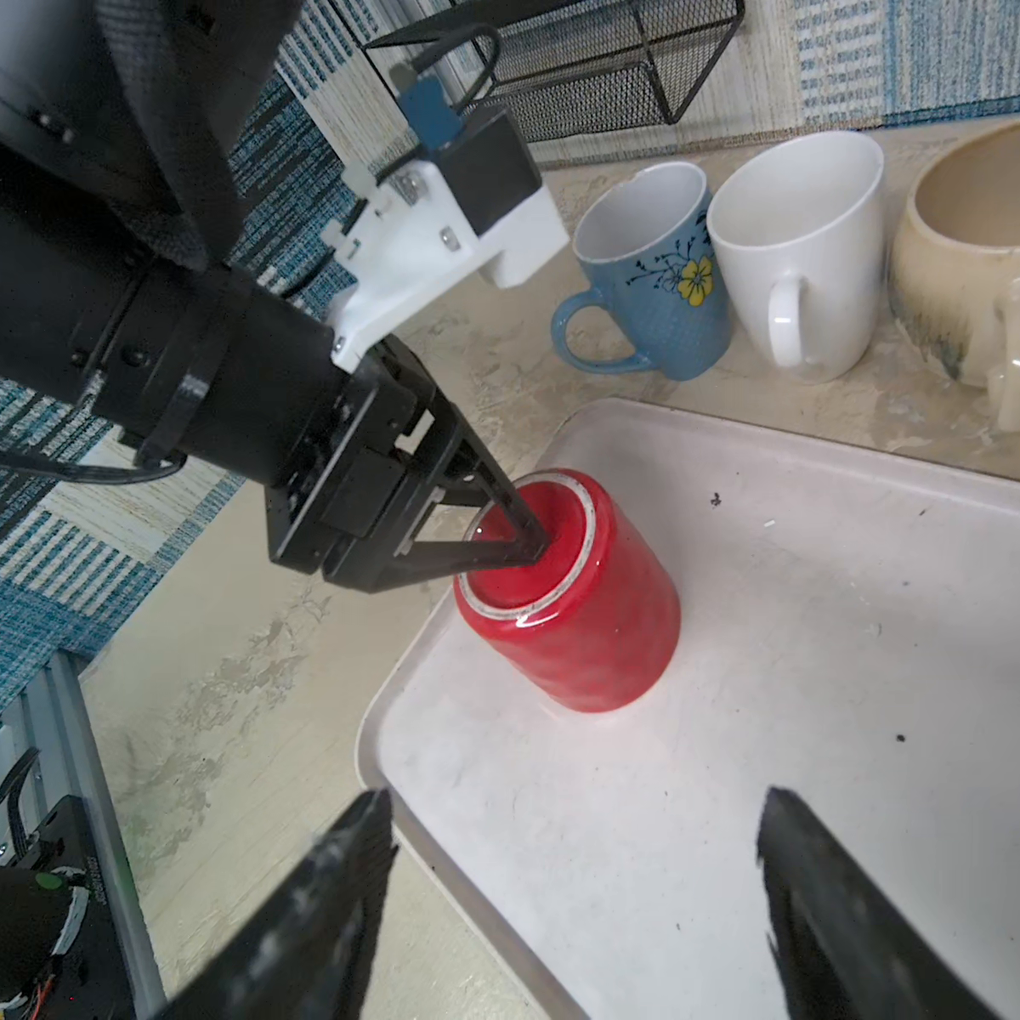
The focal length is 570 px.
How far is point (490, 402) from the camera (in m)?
0.488
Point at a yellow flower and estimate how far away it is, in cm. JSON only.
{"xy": [696, 285], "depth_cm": 33.1}
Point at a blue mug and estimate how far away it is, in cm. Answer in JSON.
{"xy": [645, 252], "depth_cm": 31.1}
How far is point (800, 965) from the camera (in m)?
0.083
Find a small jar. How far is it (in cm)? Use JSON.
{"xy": [582, 618], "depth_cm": 23.5}
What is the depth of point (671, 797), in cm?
25.4
